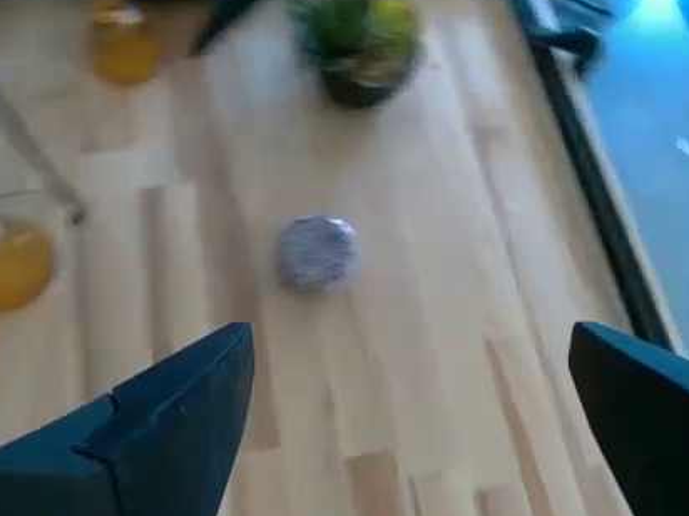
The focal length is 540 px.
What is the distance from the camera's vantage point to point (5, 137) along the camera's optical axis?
0.473 metres

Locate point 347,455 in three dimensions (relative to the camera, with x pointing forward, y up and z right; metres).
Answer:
(0.415, -0.150, 0.003)

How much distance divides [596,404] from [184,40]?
0.536 meters

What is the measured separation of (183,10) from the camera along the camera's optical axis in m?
0.541

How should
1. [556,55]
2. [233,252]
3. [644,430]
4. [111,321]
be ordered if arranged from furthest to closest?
[556,55] → [233,252] → [111,321] → [644,430]

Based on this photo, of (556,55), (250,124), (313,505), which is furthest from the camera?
(556,55)

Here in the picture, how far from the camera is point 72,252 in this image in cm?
44.6

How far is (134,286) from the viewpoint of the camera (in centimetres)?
44.2

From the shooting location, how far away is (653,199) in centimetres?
158.4

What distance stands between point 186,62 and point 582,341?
507 mm

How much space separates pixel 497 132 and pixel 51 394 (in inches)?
17.48

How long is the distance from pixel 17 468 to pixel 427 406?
40.5 centimetres

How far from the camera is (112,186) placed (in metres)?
0.470

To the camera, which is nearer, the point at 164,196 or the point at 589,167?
the point at 164,196

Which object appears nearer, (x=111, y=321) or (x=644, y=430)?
(x=644, y=430)

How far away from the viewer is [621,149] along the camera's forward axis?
1639 millimetres

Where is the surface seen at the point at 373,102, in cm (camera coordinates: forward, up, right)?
(50.8, 14.7, 2.8)

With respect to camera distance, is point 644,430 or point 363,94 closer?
point 644,430

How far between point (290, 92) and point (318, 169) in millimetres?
88

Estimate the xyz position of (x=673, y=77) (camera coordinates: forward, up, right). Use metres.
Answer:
(1.774, 0.619, 1.126)

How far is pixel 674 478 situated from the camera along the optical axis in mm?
75

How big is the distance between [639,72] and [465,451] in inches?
70.70

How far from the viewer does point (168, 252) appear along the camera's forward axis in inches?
17.90
